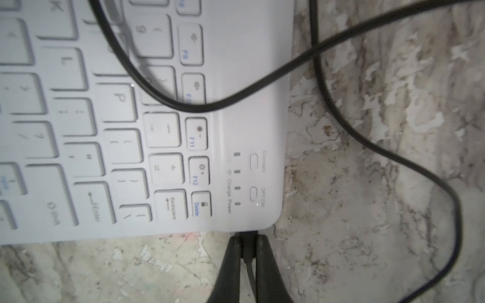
The keyboard seen at (x=115, y=165), left or right of the fingertips, and how much?

2.2 inches to the left.

Seen from my wrist camera, is the keyboard seen at (x=115, y=165) above or below my line, and how far?

Offset is 2.0 inches up.

Camera distance of the keyboard seen at (x=115, y=165)?

2.9 inches or so.

